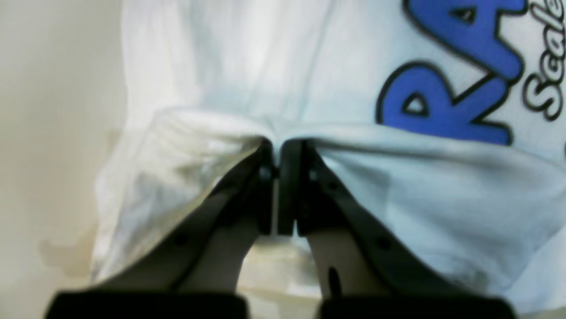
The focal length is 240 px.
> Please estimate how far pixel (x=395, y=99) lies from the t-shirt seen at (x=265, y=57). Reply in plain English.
My estimate is 7.2 cm.
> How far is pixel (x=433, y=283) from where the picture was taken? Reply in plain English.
5.1 cm.
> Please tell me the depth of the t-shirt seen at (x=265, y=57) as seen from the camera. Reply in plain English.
About 12.4 cm from the camera.
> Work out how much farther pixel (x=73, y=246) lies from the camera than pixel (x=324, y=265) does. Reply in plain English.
Something like 5.4 cm.
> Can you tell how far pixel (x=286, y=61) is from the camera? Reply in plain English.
12.4 cm, roughly.
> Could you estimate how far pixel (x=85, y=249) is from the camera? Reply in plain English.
Approximately 14.1 cm.
